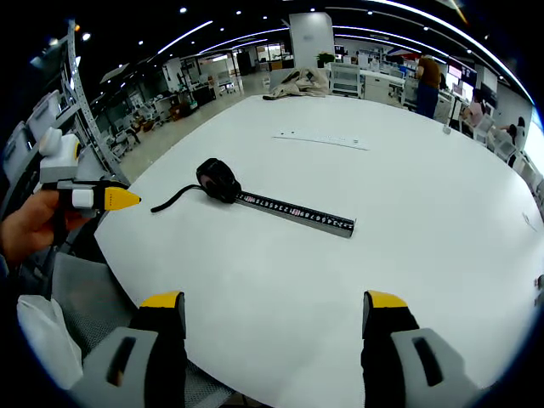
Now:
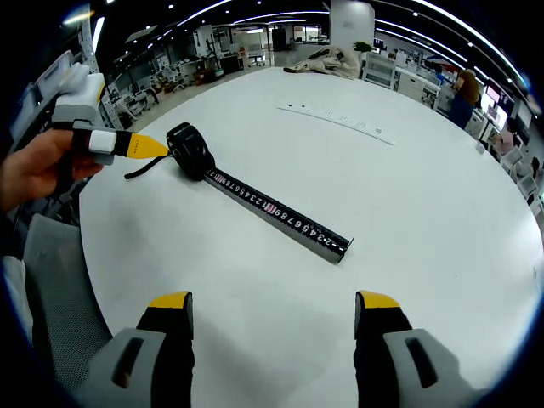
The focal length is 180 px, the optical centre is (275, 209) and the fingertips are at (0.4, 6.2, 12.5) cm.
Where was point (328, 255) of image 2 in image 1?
[342, 233]
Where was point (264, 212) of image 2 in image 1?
[292, 215]
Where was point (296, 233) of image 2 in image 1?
[317, 224]
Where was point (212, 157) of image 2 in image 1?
[238, 183]
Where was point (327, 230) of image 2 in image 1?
[338, 217]
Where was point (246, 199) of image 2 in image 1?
[276, 209]
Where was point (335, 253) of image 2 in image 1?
[347, 230]
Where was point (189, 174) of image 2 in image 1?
[221, 200]
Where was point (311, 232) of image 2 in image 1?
[328, 221]
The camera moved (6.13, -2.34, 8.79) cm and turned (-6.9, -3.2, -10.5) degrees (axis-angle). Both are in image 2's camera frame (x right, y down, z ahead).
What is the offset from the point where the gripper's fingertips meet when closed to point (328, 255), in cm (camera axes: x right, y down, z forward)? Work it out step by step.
Match in image 1: (342, 233)
Lens distortion: small
With the camera's turn undone = (342, 233) rotated by (6.9, 3.2, 10.5) degrees = (349, 224)
Disparity in y = 224 - 255 = -31 px
Pixels from centre = 224 - 209 = 15 px
Depth = (focal length * move down - pixels from centre * move ahead) / disparity = (180 * (-2.34) - 15 * 8.79) / (-31) = (-421.2 - 131.85) / (-31) = -553.05 / (-31) = 17.8 cm
Right of the camera: about 5.6 cm
Down from the camera: about 4.8 cm
Offset = (right, down, depth) - fingertips = (5.6, 4.8, 17.8) - (0.4, 6.2, 12.5) = (5.2, -1.4, 5.3) cm
Would the fingertips close on that exact spot? no
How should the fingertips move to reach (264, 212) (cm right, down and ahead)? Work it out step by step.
Match in image 1: (292, 215)
Lens distortion: small
With the camera's turn undone = (292, 215) rotated by (6.9, 3.2, 10.5) degrees = (303, 197)
Disparity in x = 303 - 264 = 39 px
Pixels from centre = 303 - 275 = 28 px
Depth = (focal length * move right - pixels from centre * move ahead) / disparity = (180 * 6.13 - 28 * 8.79) / 39 = (1103.4 - 246.12) / 39 = 857.28 / 39 = 22.0 cm
Right of the camera = (x - centre x) * depth / focal length = (264 - 275) * 22.0 / 180 = -1.3 cm
Down from the camera = (y - centre y) * depth / focal length = (212 - 209) * 22.0 / 180 = 0.4 cm
Offset = (right, down, depth) - fingertips = (-1.3, 0.4, 22.0) - (0.4, 6.2, 12.5) = (-1.7, -5.8, 9.5) cm
Would the fingertips close on that exact spot? no
